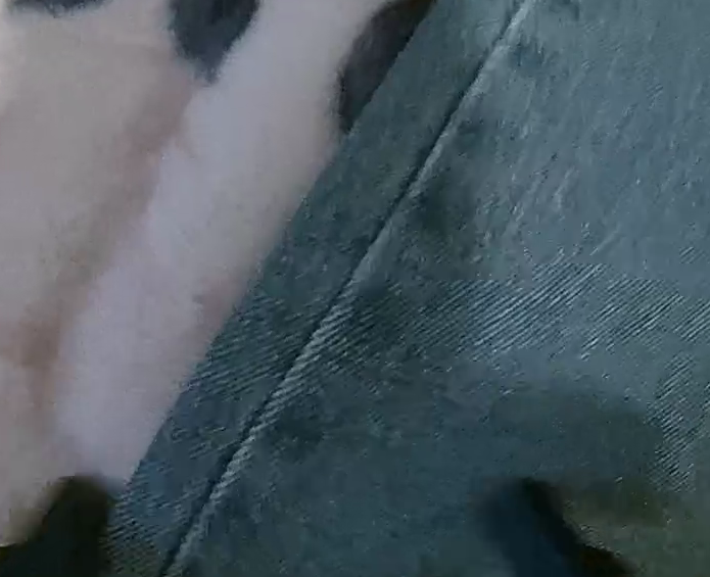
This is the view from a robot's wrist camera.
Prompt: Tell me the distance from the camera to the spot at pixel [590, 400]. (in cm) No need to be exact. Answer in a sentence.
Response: I'd estimate 9 cm.

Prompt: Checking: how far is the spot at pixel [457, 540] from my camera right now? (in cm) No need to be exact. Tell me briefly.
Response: About 8 cm from the camera.

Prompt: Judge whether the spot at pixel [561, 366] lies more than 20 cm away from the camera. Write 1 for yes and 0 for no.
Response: 0

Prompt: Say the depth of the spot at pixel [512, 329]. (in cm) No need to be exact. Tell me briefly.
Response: Around 9 cm.

